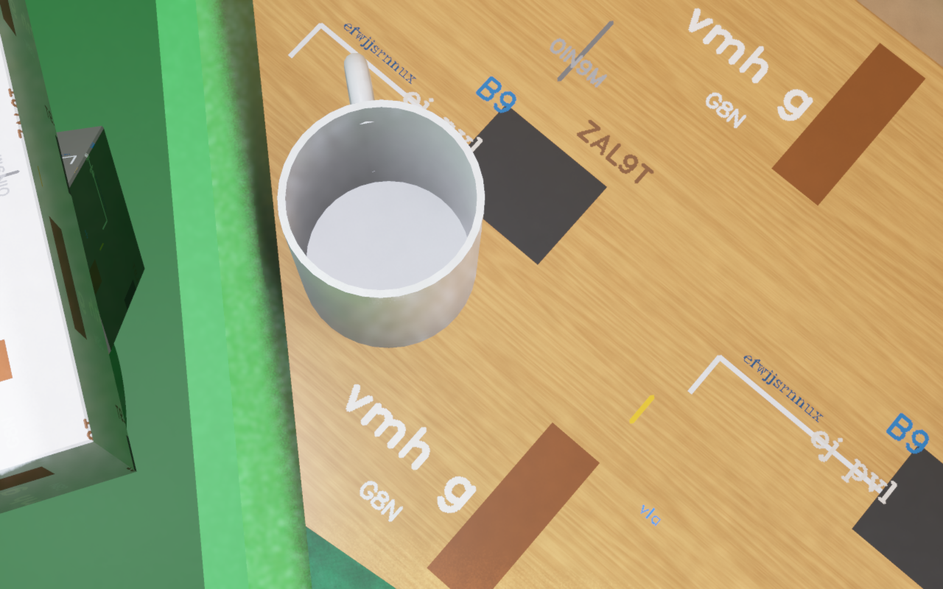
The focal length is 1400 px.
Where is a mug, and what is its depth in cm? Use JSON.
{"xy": [382, 217], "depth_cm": 64.5}
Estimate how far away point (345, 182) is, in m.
0.634
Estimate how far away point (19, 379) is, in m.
0.427
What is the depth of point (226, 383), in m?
0.406
